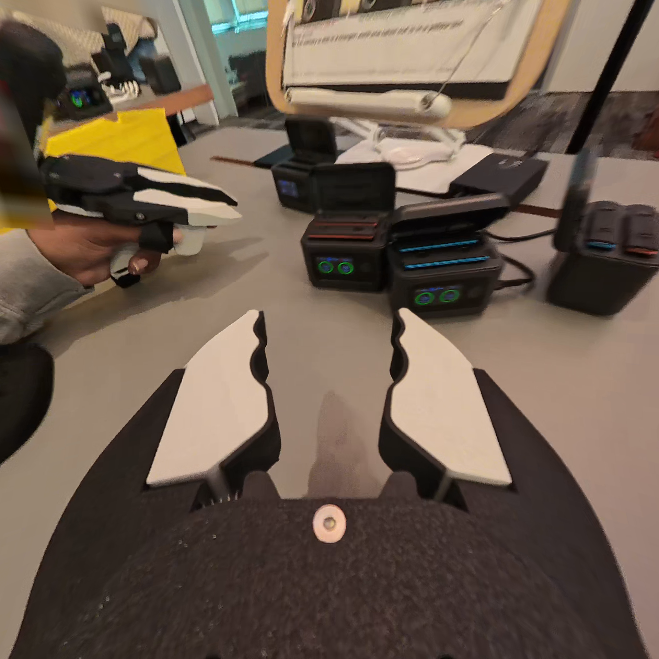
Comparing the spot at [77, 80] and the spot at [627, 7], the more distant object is the spot at [627, 7].
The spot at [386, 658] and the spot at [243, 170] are 592 millimeters apart.
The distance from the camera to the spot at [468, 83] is 242 millimeters.
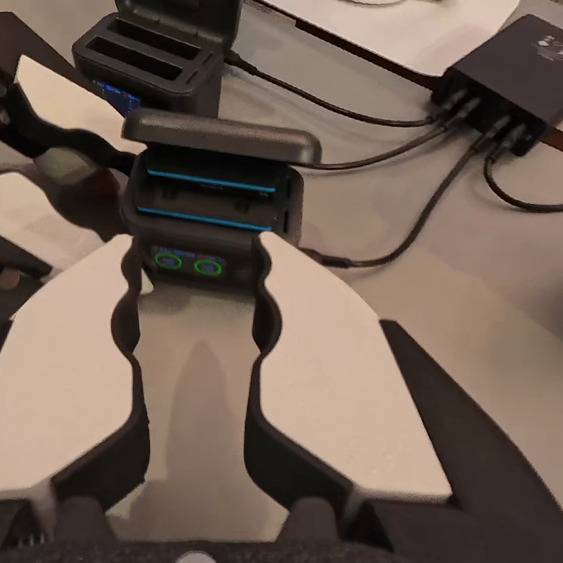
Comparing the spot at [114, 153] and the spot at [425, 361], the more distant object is the spot at [114, 153].
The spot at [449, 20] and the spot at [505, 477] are 390 millimeters apart.
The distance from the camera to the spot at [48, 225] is 159 millimeters.
